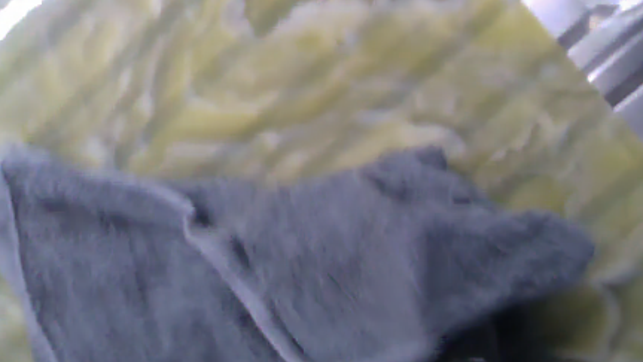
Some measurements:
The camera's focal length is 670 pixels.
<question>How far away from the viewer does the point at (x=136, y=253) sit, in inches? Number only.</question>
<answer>15.5</answer>
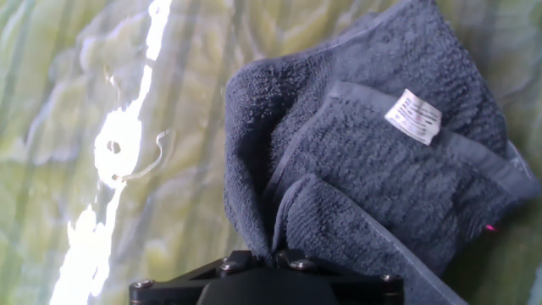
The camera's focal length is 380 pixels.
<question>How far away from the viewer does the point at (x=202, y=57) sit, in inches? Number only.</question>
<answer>12.5</answer>
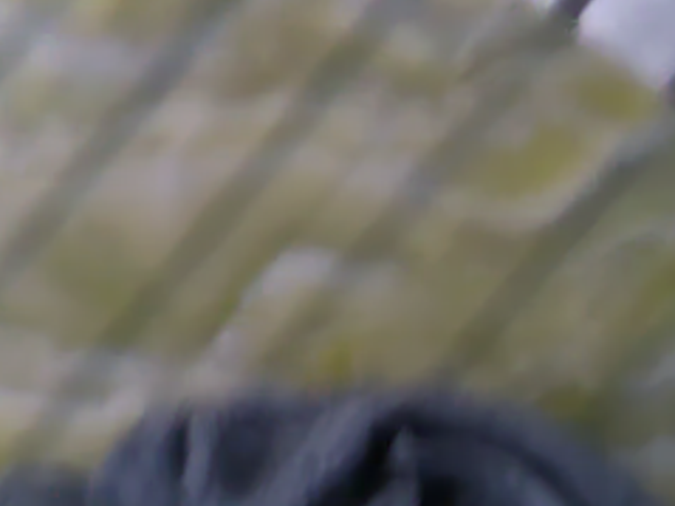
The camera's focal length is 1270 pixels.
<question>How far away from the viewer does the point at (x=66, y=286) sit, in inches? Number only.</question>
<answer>14.6</answer>
